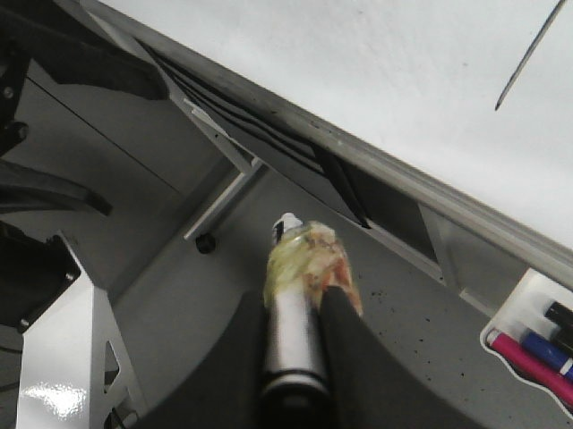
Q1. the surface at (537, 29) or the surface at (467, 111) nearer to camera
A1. Depth-wise, of the surface at (537, 29) and the surface at (467, 111), the nearer is the surface at (537, 29).

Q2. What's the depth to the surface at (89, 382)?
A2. The picture puts the surface at (89, 382) at a depth of 48.1 cm.

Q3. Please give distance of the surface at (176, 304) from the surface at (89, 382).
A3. A string stretched from the surface at (176, 304) to the surface at (89, 382) would measure 96.1 cm.

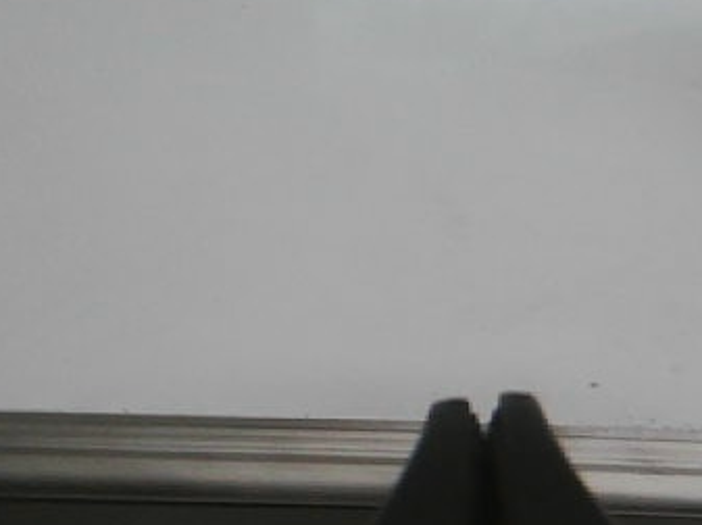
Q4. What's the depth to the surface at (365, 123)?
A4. The picture puts the surface at (365, 123) at a depth of 29.7 cm.

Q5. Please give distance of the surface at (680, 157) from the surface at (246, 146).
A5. A string stretched from the surface at (680, 157) to the surface at (246, 146) would measure 12.5 cm.

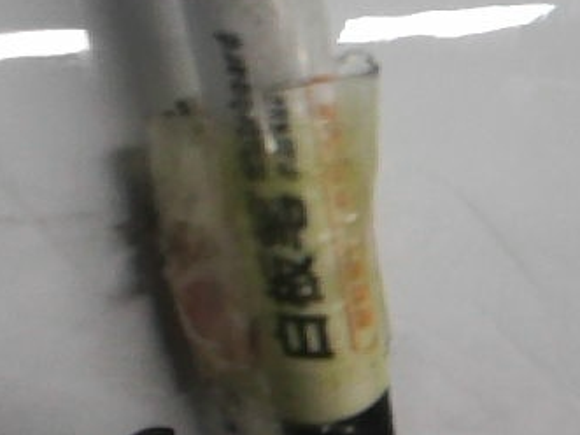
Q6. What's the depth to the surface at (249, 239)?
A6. The picture puts the surface at (249, 239) at a depth of 9.9 cm.

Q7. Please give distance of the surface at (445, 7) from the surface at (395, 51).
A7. A string stretched from the surface at (445, 7) to the surface at (395, 51) would measure 1.1 cm.

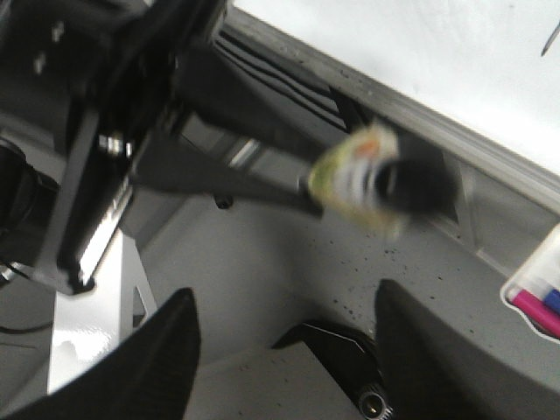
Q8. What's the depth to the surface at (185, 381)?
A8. The picture puts the surface at (185, 381) at a depth of 11.3 cm.

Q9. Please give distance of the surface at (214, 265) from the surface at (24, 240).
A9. A string stretched from the surface at (214, 265) to the surface at (24, 240) would measure 110.5 cm.

